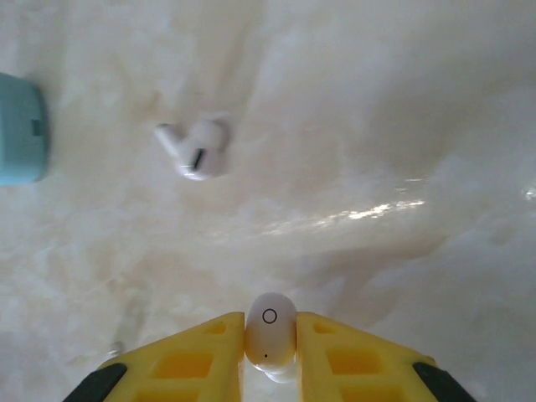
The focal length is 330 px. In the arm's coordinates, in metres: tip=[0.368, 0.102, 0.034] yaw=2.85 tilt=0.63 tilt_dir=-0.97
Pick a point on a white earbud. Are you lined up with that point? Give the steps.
White earbud: pixel (270, 337)
Going straight down, the gripper lands at: (270, 329)
Offset right in the picture ≈ 0.003 m
Offset up in the picture ≈ 0.000 m
Picture right, in the arm's axes = (cos(yaw), sin(yaw)) = (cos(2.85), sin(2.85)) = (-0.958, 0.287)
Picture up, in the arm's axes = (-sin(yaw), cos(yaw)) = (-0.287, -0.958)
Move = offset right × picture right + offset up × picture up = 0.003 × (-0.958, 0.287) + 0.000 × (-0.287, -0.958) = (-0.003, 0.001) m
Target = tip + move = (0.368, 0.102) + (-0.003, 0.001) = (0.365, 0.103) m
Length of the move = √((-0.003)² + 0.001²) = 0.003 m
Lined up (within 0.02 m)? 0.003 < 0.02, so yes
